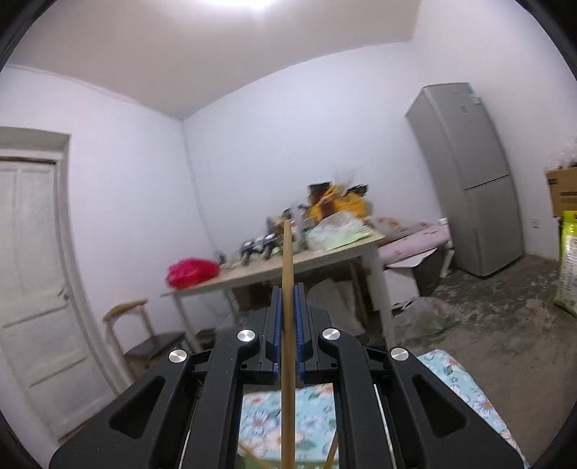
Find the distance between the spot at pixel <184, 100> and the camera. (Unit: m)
Around 2.194 m.
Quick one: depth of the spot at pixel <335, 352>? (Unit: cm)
About 7.1 cm.
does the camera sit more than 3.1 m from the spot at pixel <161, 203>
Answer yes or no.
No
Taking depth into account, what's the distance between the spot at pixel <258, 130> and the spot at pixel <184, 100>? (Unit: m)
I'd say 1.119 m.
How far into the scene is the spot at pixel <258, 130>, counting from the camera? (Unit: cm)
227.7 cm.
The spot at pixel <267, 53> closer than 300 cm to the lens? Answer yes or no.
Yes
